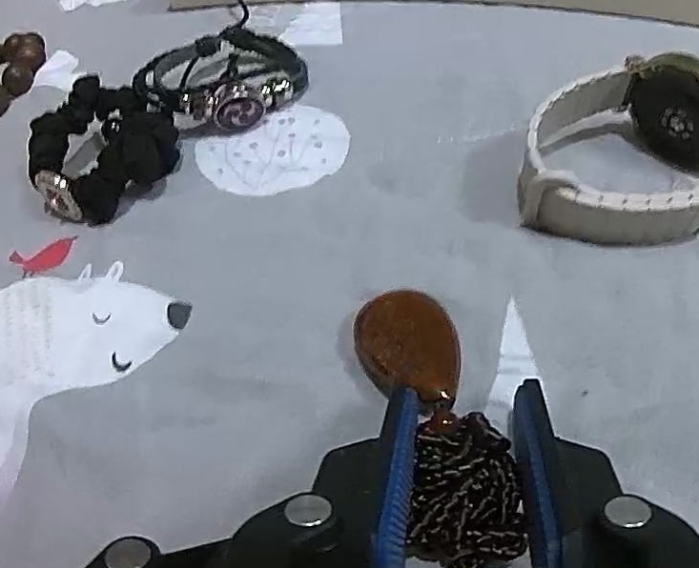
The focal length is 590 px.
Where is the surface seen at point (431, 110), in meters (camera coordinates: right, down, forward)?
(0.030, -0.065, 0.213)

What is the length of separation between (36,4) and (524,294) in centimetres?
43.4

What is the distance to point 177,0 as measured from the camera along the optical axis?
0.309m

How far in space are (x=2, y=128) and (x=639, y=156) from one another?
0.985ft

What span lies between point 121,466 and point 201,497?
0.025 metres

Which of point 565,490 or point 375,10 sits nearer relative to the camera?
point 565,490

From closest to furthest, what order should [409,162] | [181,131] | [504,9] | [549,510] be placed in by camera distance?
1. [549,510]
2. [409,162]
3. [181,131]
4. [504,9]

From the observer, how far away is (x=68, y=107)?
210 millimetres

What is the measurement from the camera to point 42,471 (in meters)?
0.140

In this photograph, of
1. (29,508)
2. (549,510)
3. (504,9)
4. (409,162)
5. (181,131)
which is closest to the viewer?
(549,510)

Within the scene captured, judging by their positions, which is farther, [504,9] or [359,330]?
[504,9]

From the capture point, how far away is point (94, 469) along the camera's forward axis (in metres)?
0.139

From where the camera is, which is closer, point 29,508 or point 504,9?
point 29,508

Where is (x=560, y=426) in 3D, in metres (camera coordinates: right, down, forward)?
(0.048, 0.034, 0.128)

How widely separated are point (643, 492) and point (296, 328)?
97mm

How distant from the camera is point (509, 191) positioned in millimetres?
180

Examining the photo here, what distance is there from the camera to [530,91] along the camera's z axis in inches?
8.42

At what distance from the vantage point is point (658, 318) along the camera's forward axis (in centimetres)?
14.1

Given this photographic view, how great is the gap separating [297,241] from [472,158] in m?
0.066

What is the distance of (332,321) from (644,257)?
91mm

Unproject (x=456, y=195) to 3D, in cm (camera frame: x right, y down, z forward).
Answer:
(3.3, -2.8, 18.2)

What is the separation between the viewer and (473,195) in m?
0.181

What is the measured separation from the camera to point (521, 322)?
0.149 m
